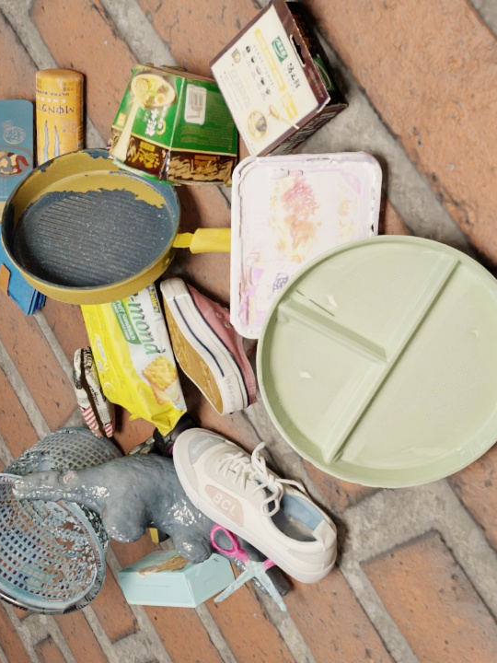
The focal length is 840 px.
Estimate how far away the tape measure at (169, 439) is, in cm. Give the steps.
Edges: (189, 414), (153, 452)
Real size parallel to the image plane ≈ 6.7 cm
Size in the image = √((189 - 153)² + (452 - 414)²) = 52 px
Depth = focal length × real size / size in the image = 840 × 6.7 / 52 = 108.2 cm
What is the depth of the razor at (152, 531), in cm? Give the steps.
Edges: (141, 442), (167, 540)
Real size parallel to the image plane ≈ 13.8 cm
Size in the image = √((167 - 141)² + (540 - 442)²) = 101 px
Depth = focal length × real size / size in the image = 840 × 13.8 / 101 = 114.8 cm
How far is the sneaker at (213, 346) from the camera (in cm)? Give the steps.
Edges: (171, 277), (239, 411)
Real size parallel to the image plane ≈ 16.6 cm
Size in the image = √((239 - 171)² + (411 - 277)²) = 150 px
Depth = focal length × real size / size in the image = 840 × 16.6 / 150 = 93.0 cm
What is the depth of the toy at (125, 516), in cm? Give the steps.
Edges: (13, 488), (211, 544)
Real size parallel to the image plane ≈ 25.4 cm
Size in the image = √((211 - 13)² + (544 - 488)²) = 206 px
Depth = focal length × real size / size in the image = 840 × 25.4 / 206 = 103.6 cm
